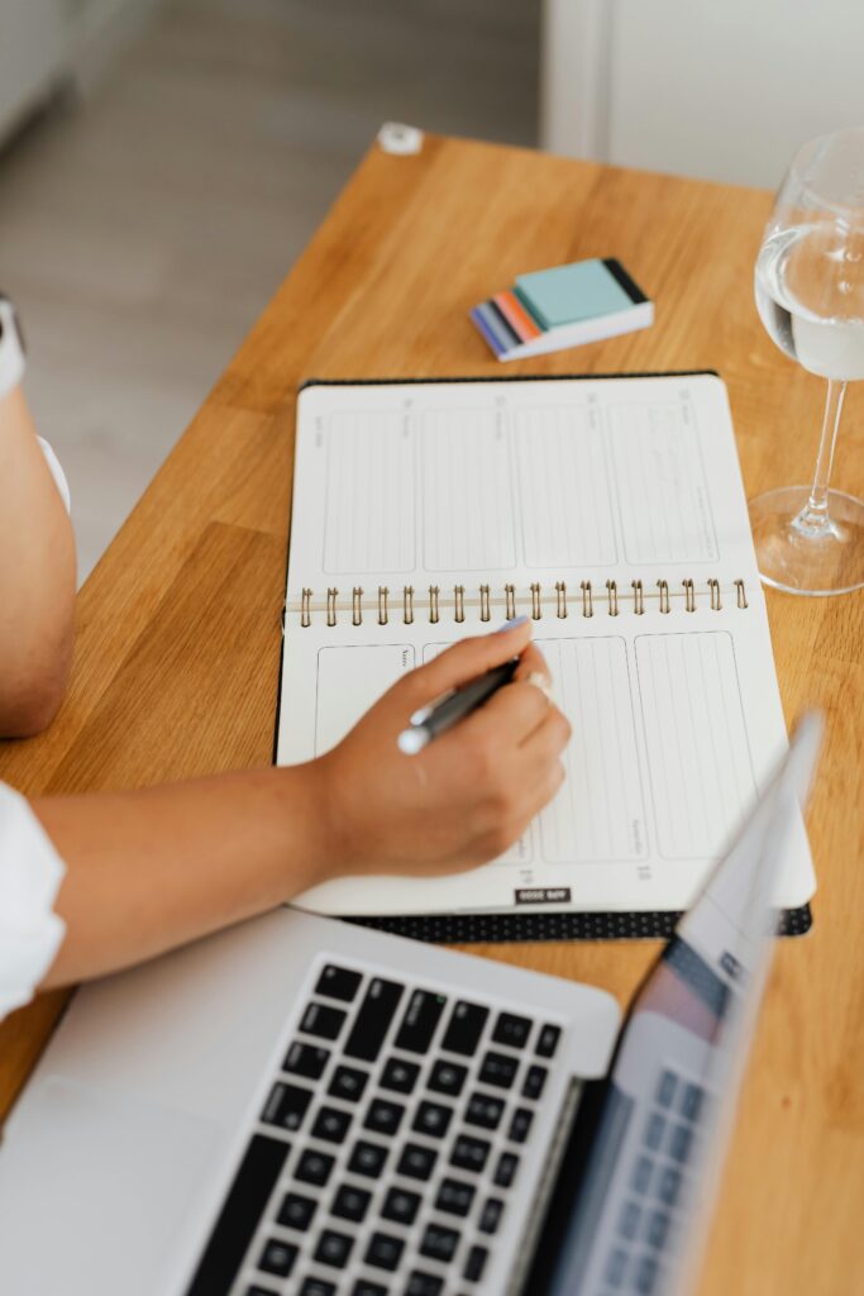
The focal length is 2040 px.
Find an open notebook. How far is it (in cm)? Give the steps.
Location: (598, 610)
Edges: (424, 385), (685, 906)
Apparent span = sqrt((685 - 424)**2 + (906 - 385)**2) = 583 px
Real span ~ 25.9 cm
Distance = focal length * real span / apparent span = 2040 * 25.9 / 583 = 90.6 cm
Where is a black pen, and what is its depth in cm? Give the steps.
Location: (453, 708)
Edges: (399, 747), (519, 661)
Apparent span = sqrt((519 - 399)**2 + (747 - 661)**2) = 148 px
Real span ~ 5.8 cm
Distance = focal length * real span / apparent span = 2040 * 5.8 / 148 = 79.9 cm
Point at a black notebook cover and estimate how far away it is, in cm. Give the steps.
Location: (523, 922)
Edges: (480, 377), (542, 937)
Apparent span = sqrt((542 - 480)**2 + (937 - 377)**2) = 563 px
Real span ~ 22.1 cm
Distance = focal length * real span / apparent span = 2040 * 22.1 / 563 = 80.1 cm
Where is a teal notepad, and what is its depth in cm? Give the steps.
Location: (572, 292)
Edges: (519, 294), (624, 290)
Apparent span = sqrt((624 - 519)**2 + (294 - 290)**2) = 105 px
Real span ~ 5.4 cm
Distance = focal length * real span / apparent span = 2040 * 5.4 / 105 = 104.9 cm
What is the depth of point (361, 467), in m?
0.97
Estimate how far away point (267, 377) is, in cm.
102.8
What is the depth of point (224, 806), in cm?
80.5
